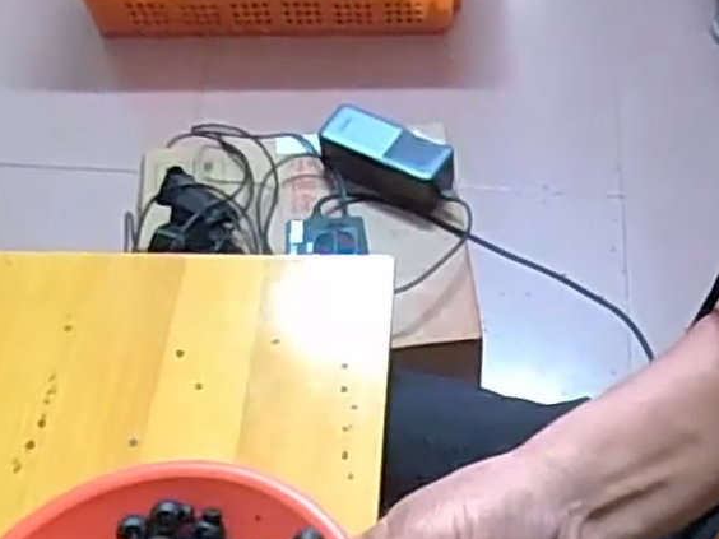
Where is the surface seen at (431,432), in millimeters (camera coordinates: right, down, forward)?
(41, 89, 488)

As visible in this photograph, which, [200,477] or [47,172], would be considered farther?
[47,172]

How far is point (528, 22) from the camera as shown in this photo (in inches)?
63.00

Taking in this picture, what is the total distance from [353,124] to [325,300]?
416 mm

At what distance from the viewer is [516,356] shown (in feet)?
3.411

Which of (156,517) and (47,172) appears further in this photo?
(47,172)

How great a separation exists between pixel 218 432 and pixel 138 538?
67 millimetres

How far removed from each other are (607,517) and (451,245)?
548 millimetres

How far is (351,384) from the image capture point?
49.3cm

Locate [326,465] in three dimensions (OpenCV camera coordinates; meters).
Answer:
(-0.015, 0.102, 0.468)

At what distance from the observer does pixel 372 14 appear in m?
1.350

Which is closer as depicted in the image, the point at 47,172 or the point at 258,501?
the point at 258,501

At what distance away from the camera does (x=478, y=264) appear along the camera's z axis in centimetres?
110.3

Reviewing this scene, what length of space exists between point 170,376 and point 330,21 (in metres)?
0.951

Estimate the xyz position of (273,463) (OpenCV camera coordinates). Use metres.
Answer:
(-0.042, 0.100, 0.470)

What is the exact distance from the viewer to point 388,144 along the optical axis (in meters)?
0.886

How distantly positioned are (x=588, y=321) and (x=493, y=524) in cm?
80.2

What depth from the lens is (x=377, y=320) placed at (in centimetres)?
50.8

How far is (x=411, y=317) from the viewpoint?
825 mm

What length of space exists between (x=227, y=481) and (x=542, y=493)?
18.2cm

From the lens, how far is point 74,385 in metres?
0.512
